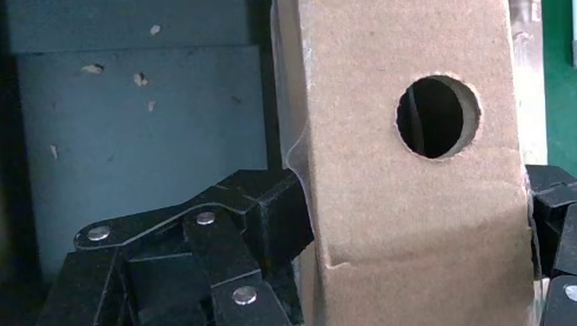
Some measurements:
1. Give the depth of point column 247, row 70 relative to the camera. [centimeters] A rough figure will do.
About 40 centimeters.
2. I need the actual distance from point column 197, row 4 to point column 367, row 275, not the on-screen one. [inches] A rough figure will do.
About 12 inches.
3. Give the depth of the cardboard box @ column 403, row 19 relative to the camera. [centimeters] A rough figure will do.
About 12 centimeters.
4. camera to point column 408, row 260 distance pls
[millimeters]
About 119 millimeters.
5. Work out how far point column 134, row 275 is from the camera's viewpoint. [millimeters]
About 110 millimeters.
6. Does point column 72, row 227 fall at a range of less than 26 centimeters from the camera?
No.
